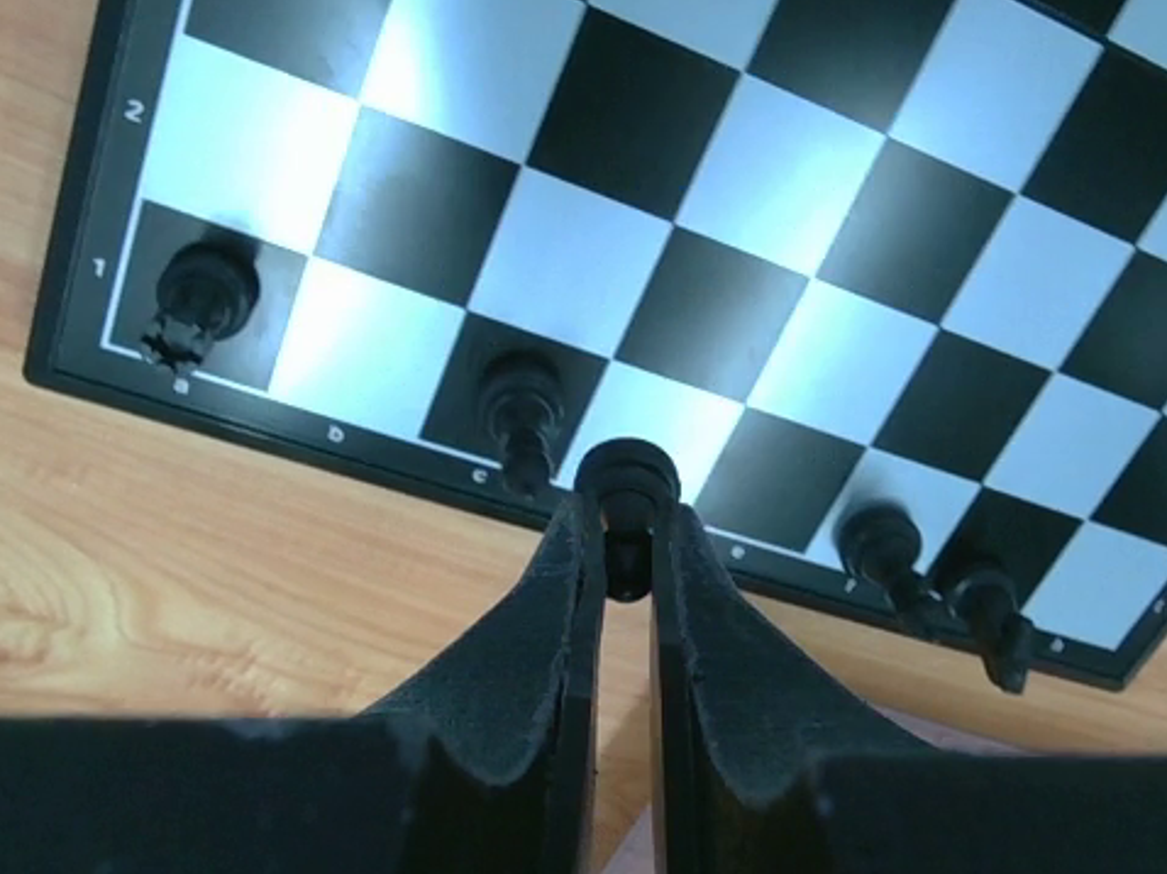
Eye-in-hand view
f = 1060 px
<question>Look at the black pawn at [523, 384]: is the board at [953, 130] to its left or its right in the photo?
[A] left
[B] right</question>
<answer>B</answer>
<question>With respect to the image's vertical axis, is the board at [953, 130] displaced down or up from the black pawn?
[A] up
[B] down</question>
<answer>A</answer>
